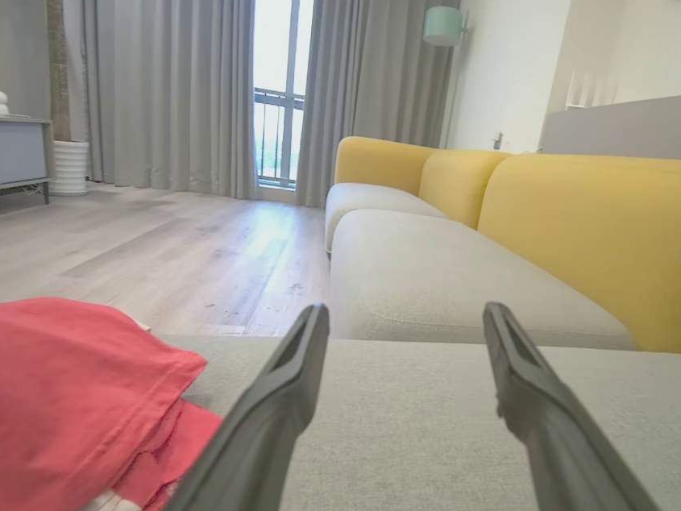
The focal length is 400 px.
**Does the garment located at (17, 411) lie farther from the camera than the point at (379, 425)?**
no

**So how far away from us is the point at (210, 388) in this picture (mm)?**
It's 347 mm away.

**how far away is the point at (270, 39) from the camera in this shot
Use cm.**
Close to 360.0 cm.

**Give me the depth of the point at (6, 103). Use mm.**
2505 mm from the camera.

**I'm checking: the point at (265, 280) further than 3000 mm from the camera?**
no

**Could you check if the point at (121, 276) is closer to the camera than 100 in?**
yes

